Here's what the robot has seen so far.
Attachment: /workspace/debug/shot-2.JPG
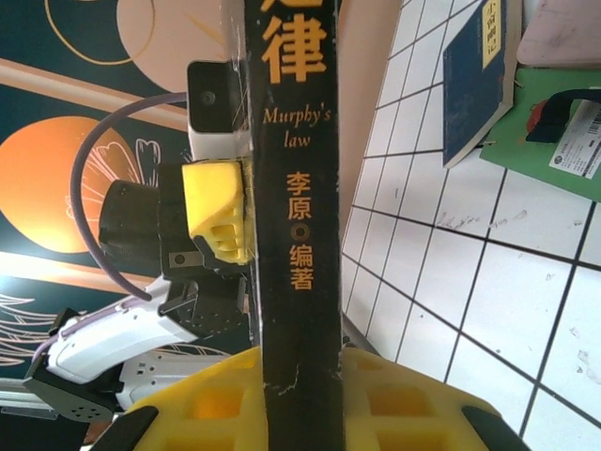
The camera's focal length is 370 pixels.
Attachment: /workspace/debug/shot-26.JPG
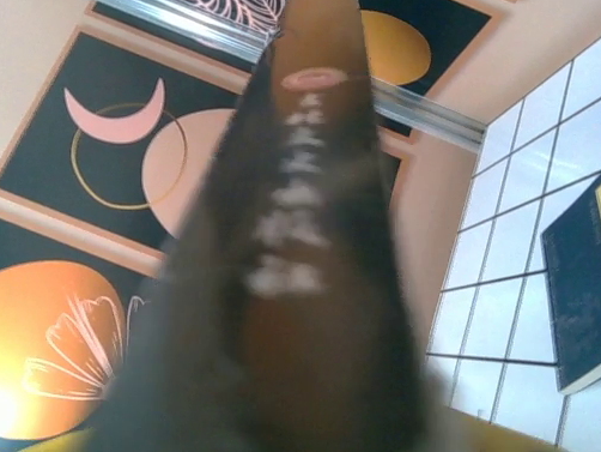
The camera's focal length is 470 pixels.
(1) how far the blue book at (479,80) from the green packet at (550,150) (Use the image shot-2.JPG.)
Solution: I get 14.5 cm.
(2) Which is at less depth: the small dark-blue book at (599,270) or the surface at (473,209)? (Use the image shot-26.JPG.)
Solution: That would be the small dark-blue book at (599,270).
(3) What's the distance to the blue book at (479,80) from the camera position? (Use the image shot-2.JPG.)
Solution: I'd say 41.1 cm.
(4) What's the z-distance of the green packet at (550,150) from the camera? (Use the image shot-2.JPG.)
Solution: It's about 30.7 cm away.
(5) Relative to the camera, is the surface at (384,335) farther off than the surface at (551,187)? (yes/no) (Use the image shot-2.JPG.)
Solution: yes
